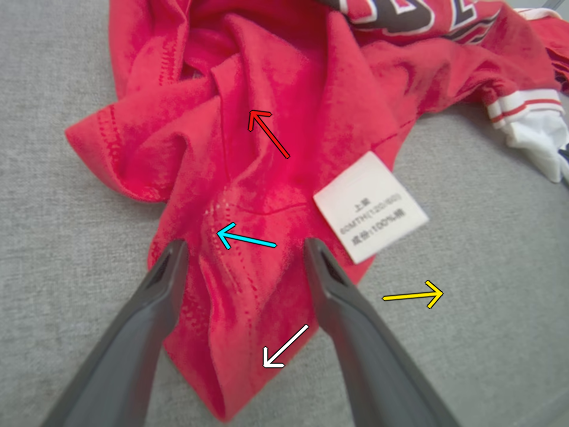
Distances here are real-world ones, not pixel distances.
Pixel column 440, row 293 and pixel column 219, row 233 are 11.0 centimeters apart.
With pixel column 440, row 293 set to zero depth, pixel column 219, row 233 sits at -5.0 centimeters.
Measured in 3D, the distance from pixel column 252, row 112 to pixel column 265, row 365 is 9.1 centimeters.
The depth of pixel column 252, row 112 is 11.2 centimeters.
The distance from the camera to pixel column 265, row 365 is 9.4 centimeters.
